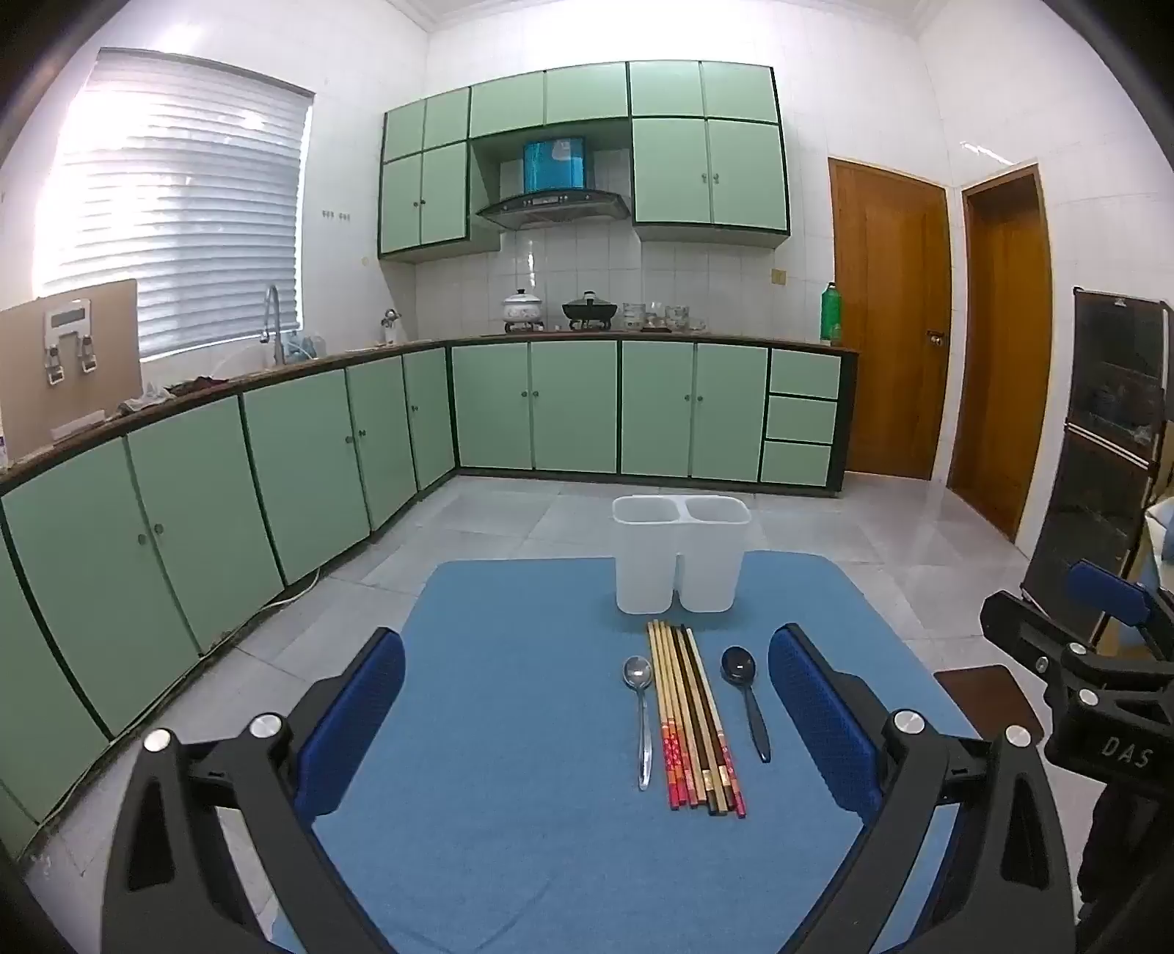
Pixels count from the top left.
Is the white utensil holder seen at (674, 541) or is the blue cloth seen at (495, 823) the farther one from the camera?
It's the white utensil holder.
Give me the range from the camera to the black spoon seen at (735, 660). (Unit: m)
0.40m from the camera.
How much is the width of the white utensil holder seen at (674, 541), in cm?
Roughly 14cm.
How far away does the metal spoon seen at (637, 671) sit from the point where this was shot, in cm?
Close to 41cm.
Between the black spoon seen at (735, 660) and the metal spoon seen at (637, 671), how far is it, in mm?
Straight line: 96mm.
